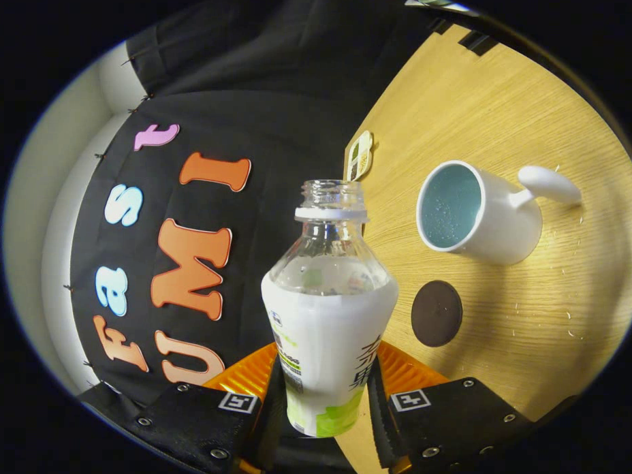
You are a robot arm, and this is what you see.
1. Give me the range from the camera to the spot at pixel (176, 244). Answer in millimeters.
676
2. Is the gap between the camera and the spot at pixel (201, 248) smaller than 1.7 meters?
Yes.
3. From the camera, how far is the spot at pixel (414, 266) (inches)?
12.8
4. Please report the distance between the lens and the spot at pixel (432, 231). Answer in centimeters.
17.4
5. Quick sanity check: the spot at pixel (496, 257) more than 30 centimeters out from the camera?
No.
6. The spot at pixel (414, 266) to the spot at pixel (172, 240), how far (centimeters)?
75.3
